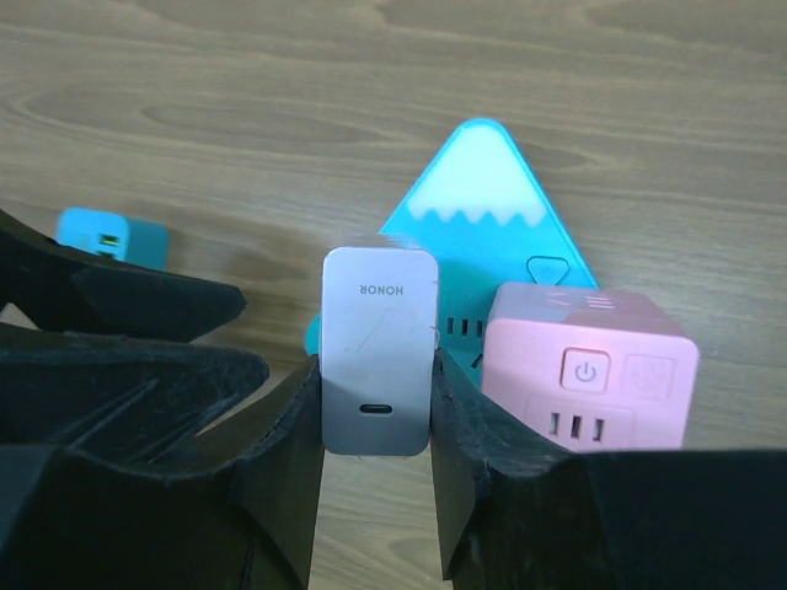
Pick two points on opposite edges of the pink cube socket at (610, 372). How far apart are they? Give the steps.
True size ≈ 5.9 cm
Edges: (483, 362), (694, 379)
Size in pixels = √((694 - 483)² + (379 - 362)²) = 212 px
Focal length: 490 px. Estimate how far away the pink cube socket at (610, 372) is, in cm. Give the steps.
Distance = focal length × true size / size in pixels = 490 × 5.9 / 212 = 13.6 cm
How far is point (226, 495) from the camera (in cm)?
6.3
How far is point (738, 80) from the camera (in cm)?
22.2
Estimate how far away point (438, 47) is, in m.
0.26
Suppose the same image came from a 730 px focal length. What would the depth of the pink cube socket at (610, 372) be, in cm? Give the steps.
Distance = focal length × true size / size in pixels = 730 × 5.9 / 212 = 20.3 cm
